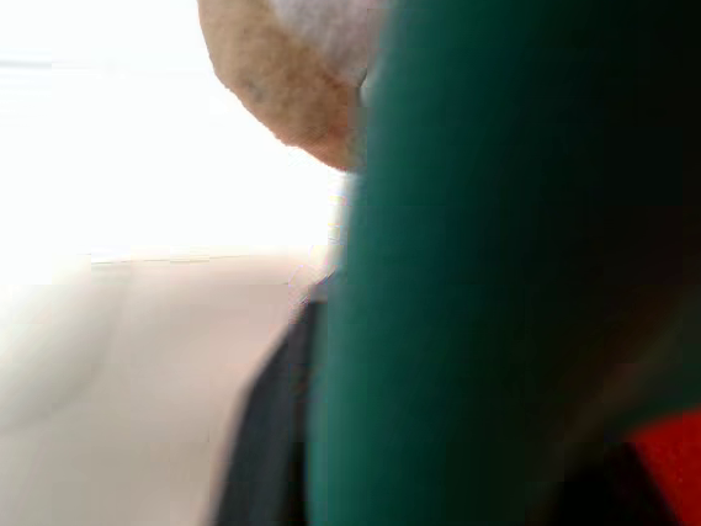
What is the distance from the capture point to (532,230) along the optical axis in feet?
0.168

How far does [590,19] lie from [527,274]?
0.085ft

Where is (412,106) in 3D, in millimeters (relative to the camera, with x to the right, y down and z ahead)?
(7, -17, 54)

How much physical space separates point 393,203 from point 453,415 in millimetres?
27

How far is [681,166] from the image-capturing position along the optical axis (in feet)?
0.155

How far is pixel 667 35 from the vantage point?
0.148 ft

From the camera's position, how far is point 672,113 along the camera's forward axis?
0.151 feet

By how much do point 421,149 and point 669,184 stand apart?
0.025 m

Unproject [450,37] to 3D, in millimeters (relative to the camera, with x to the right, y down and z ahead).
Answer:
(11, -24, 51)

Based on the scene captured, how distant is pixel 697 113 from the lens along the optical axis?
0.149 ft

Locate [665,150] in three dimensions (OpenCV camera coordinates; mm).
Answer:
(31, -11, 47)

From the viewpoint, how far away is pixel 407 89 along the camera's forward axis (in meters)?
0.054

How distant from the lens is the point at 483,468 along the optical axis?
2.36 inches

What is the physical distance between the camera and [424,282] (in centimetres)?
5.5

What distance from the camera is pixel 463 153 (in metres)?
0.052

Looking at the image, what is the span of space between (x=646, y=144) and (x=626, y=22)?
12mm

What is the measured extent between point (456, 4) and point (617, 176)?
2.5 centimetres

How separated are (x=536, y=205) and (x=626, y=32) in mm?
18
